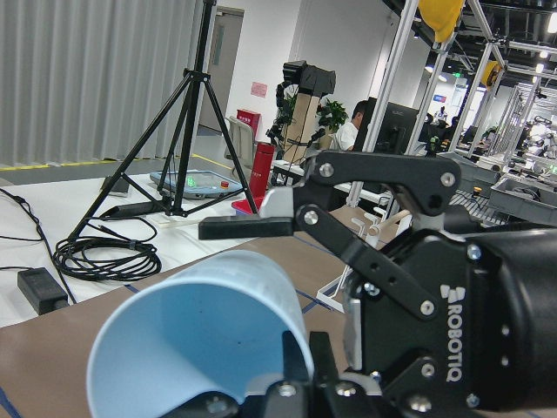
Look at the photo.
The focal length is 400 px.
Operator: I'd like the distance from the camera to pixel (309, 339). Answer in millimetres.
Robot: About 152 mm.
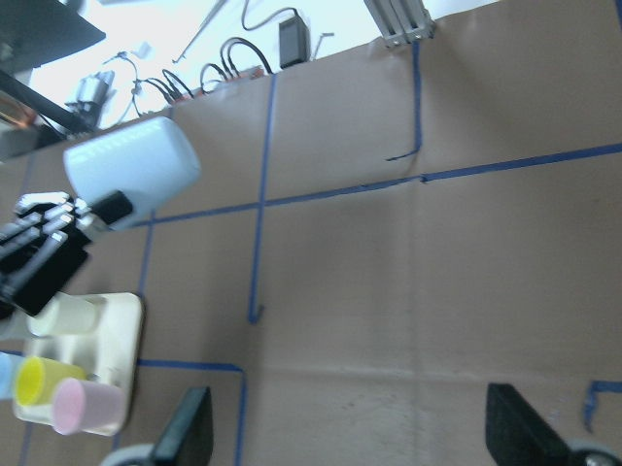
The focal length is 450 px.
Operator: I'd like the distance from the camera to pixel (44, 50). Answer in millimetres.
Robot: About 1013 mm.
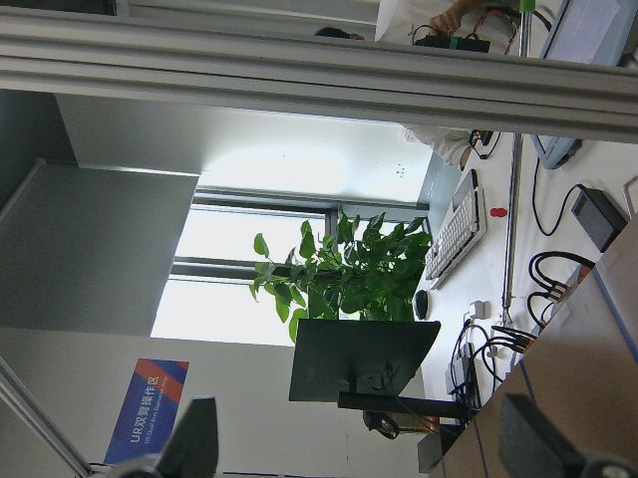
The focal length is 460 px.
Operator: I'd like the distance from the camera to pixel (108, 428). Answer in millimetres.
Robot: About 2394 mm.
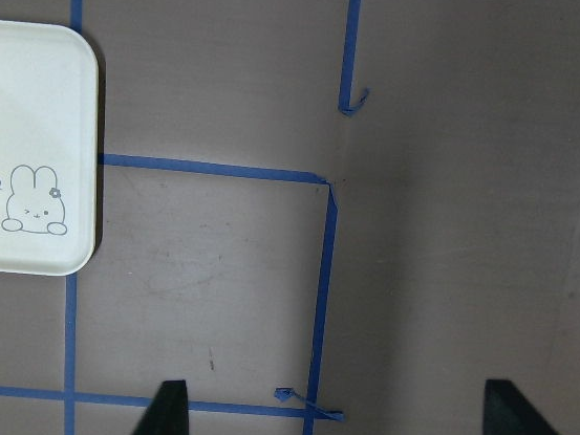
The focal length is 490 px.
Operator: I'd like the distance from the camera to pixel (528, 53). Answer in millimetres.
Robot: About 432 mm.
